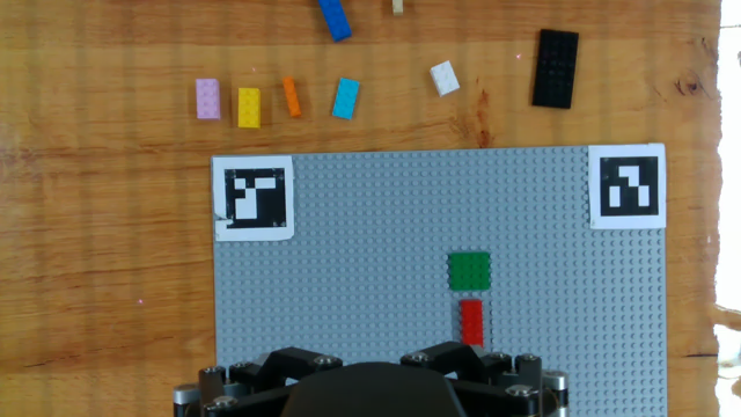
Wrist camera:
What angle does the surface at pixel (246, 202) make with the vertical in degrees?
89 deg
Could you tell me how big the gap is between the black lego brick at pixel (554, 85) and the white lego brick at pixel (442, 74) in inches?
2.5 inches
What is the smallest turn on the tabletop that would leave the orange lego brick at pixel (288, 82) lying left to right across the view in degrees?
79 deg
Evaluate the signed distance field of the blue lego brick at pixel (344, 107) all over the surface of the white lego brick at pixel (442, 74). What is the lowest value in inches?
2.4 inches
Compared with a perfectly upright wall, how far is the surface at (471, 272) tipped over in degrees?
88 deg
